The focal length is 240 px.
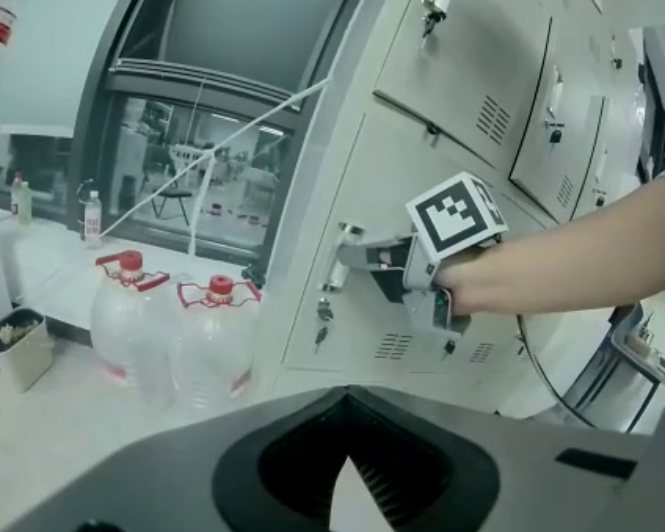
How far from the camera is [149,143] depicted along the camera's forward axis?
0.821 meters

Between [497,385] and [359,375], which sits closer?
[359,375]

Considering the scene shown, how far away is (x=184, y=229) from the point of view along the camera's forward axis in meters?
1.017

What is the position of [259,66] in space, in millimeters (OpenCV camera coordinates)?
(-282, -770, 753)

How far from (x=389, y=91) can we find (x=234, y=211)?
37.54 inches

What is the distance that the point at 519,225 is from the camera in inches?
16.22

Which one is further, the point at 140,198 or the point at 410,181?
the point at 140,198

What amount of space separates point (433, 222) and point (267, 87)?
933mm

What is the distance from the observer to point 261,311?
0.589 m

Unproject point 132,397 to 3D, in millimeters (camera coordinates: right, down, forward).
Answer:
(-635, 407, 561)

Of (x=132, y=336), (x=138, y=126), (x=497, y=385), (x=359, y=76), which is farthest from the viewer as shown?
(x=138, y=126)

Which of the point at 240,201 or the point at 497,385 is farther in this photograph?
the point at 240,201

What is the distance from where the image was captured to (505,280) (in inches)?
7.61

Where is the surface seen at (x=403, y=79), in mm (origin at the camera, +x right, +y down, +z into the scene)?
(94, -254, 270)

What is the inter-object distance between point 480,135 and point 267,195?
92.4 centimetres

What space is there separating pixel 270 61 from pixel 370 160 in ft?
2.747

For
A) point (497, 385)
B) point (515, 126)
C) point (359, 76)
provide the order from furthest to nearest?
point (497, 385) > point (515, 126) > point (359, 76)

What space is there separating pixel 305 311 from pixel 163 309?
425 millimetres

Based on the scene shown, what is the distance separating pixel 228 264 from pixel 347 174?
0.884 meters

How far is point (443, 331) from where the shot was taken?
9.46 inches

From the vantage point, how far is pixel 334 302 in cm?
37.7

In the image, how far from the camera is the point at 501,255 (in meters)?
0.197

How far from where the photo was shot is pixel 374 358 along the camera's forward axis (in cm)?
44.4
